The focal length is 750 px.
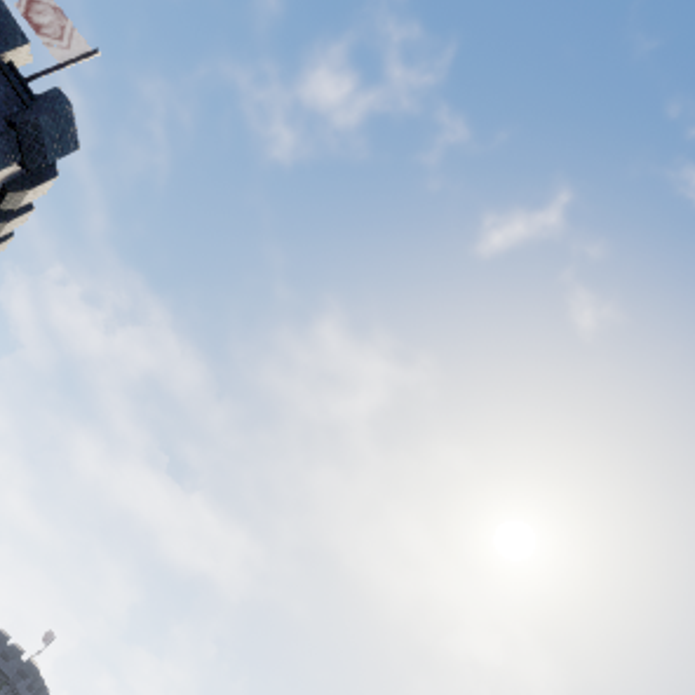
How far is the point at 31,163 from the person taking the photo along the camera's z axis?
20.5 m

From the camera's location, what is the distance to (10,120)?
19709 mm

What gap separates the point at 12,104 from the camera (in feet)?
66.0

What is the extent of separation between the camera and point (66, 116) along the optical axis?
67.9 feet

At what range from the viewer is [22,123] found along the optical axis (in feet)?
64.7
